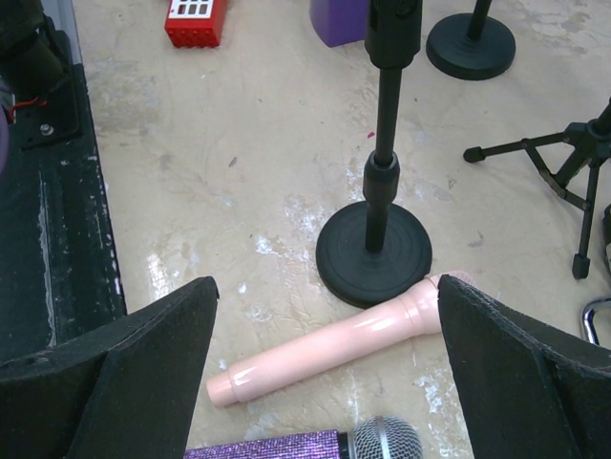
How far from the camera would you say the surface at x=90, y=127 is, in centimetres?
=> around 50.8 cm
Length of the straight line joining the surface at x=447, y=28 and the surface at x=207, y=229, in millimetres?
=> around 389 mm
